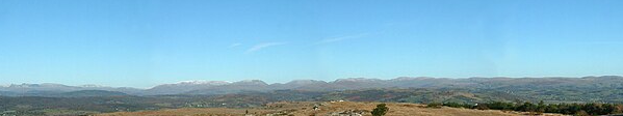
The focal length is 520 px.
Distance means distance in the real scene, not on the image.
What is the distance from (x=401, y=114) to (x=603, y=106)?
1067 inches

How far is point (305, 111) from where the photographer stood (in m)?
74.4

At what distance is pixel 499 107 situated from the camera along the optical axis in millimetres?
77490

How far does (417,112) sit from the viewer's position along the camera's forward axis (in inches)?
2470

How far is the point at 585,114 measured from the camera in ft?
199

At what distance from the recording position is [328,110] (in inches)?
2870

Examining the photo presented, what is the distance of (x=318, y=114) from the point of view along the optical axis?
64941 mm

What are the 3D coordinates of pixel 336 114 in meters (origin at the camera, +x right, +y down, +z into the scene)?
(3.07, 6.92, 63.43)

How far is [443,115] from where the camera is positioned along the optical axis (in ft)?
191

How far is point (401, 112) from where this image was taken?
63.4m

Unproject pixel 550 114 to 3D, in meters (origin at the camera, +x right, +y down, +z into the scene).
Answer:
(28.91, 6.87, 62.45)

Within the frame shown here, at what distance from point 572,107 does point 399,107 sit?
23.4 metres

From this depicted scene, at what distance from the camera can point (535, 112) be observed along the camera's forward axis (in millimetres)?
67900

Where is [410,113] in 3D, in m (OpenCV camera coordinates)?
(11.58, 6.53, 60.86)

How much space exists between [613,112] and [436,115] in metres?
21.1
